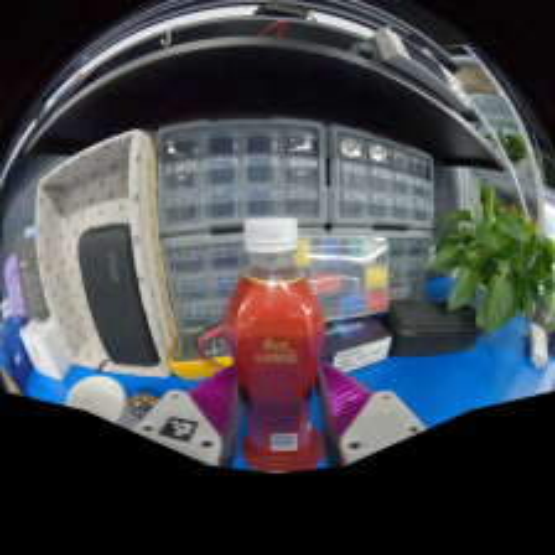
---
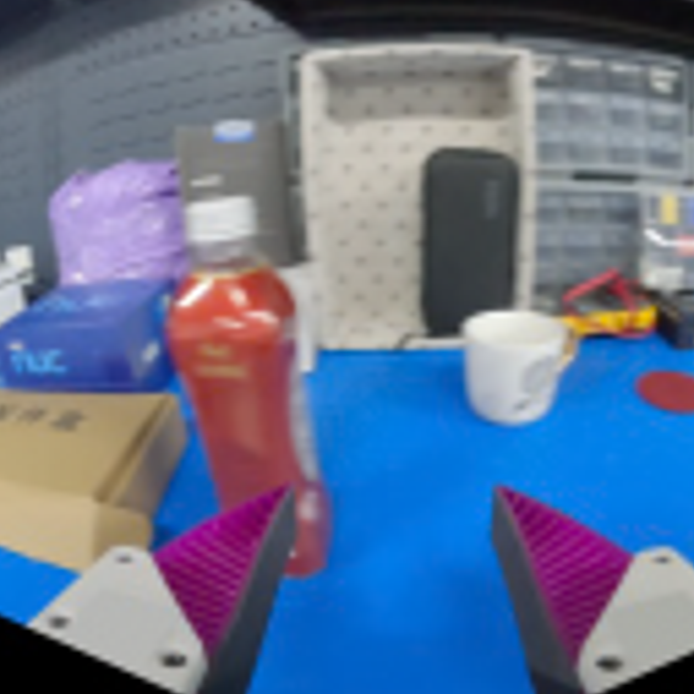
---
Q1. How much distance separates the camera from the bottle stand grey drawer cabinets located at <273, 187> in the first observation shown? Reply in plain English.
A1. Roughly 12.6 inches.

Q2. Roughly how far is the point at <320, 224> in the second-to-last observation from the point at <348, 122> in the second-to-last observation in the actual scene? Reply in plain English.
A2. Straight line: 12.2 inches.

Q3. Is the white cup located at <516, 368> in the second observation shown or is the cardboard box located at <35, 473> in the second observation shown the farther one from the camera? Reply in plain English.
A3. The more distant is the white cup.

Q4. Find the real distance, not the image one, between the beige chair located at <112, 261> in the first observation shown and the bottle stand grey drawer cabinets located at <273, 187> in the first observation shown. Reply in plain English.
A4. Around 10.2 inches, point to point.

